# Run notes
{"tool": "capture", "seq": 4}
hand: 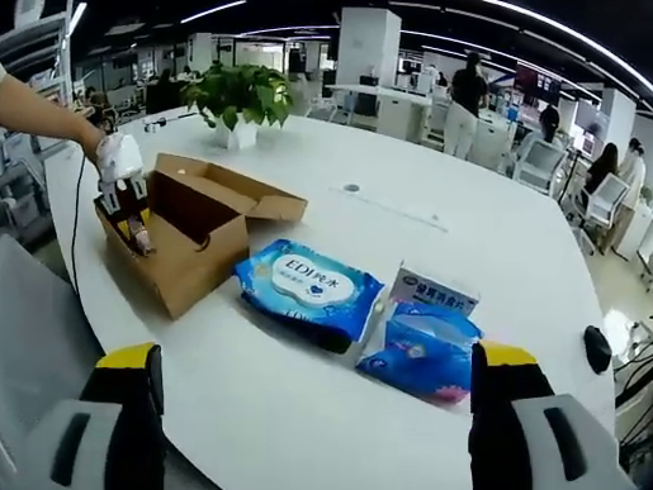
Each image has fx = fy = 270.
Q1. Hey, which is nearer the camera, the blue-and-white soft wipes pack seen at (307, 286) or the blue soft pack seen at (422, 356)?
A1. Closer: the blue soft pack

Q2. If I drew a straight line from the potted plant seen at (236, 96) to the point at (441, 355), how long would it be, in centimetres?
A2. Just about 80.1cm.

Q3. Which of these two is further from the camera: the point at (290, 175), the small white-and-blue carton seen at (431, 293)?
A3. The point at (290, 175), it's more distant.

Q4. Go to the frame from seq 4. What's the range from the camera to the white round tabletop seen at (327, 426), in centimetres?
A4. Its depth is about 22.9cm.

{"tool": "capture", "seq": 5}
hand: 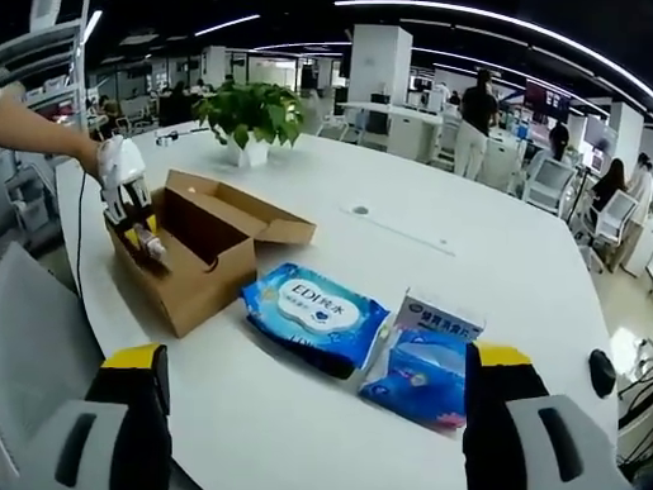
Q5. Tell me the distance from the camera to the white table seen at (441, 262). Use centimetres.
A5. Roughly 49.6cm from the viewpoint.

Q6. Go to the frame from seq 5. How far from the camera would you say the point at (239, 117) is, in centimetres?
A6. 70.4cm, roughly.

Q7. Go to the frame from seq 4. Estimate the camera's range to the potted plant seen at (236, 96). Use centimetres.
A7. 67.3cm from the camera.

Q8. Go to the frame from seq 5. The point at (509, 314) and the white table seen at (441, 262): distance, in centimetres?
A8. Around 17.4cm, point to point.

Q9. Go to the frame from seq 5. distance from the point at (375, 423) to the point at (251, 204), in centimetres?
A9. roughly 48.0cm

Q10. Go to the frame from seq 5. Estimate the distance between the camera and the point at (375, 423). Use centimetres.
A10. Estimated at 24.6cm.

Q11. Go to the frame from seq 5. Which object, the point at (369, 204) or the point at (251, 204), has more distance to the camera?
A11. The point at (369, 204), by depth.

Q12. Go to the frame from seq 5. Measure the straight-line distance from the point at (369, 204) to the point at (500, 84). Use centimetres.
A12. About 666.5cm apart.

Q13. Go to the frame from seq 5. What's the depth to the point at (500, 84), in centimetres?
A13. 448.8cm from the camera.

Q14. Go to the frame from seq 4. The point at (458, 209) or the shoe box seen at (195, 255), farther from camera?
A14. The point at (458, 209) is farther.

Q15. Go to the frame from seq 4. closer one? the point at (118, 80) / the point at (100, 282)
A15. Going with the point at (100, 282).

